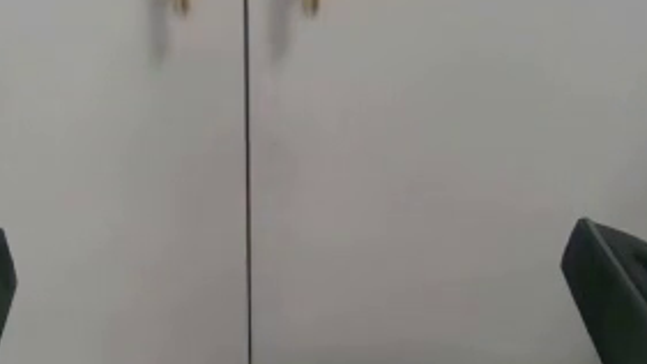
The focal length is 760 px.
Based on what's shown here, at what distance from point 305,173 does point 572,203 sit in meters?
0.22

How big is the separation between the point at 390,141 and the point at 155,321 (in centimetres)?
29.2

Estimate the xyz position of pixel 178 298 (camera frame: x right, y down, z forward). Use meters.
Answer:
(-0.137, 0.108, 0.690)

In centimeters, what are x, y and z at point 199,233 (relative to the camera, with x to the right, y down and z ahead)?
(-10.9, 4.4, 64.2)

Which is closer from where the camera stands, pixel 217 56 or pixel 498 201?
pixel 217 56

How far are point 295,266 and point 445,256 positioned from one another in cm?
13.2

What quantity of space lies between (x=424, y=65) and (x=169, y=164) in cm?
20.8

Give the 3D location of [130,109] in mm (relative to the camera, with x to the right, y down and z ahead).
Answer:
(-146, -54, 561)

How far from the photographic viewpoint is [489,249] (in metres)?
0.67

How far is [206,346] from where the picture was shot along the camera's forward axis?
73.5 cm

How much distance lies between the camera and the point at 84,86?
1.791 feet

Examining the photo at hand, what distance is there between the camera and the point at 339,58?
1.797 ft

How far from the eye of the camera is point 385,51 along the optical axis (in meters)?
0.55

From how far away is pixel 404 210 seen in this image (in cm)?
63.9

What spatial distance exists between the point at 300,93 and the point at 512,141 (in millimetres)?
169

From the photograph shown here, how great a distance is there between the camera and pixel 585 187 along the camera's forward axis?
63.6 cm

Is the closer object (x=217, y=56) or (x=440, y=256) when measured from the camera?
(x=217, y=56)

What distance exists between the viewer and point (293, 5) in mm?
521

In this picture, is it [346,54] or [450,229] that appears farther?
[450,229]

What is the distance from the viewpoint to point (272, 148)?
591 millimetres

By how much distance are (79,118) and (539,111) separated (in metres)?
0.34
